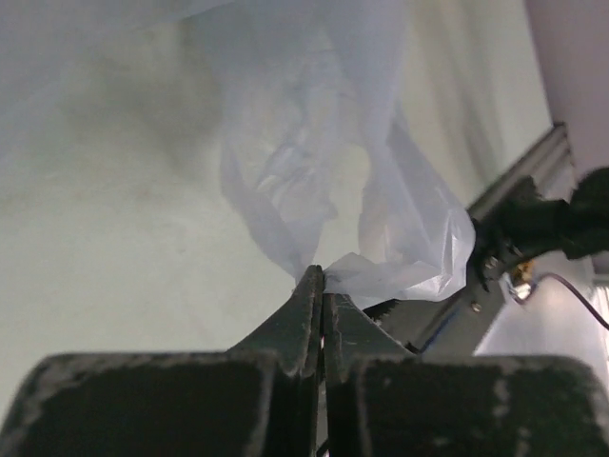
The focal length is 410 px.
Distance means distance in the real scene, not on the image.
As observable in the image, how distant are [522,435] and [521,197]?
558 mm

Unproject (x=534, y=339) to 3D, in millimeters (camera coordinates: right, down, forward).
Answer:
(315, 152, 539)

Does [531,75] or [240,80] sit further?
[531,75]

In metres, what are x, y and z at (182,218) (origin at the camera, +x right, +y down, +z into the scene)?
(-0.069, -0.006, 0.237)

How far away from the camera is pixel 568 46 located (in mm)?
607

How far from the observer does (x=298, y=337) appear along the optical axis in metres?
0.09

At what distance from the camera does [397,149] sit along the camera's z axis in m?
0.37

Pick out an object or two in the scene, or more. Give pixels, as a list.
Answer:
- film [381,239]

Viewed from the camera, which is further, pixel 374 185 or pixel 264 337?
pixel 374 185

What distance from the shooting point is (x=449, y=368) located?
0.108 feet

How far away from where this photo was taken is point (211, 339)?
0.799ft

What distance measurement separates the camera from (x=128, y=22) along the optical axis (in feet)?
0.74

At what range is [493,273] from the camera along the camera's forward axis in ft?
1.49

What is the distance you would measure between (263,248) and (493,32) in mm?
458

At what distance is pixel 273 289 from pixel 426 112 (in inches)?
9.89

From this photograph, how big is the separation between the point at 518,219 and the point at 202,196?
0.38 m

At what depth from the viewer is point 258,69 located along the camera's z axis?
0.913 ft

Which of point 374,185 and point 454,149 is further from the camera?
point 454,149
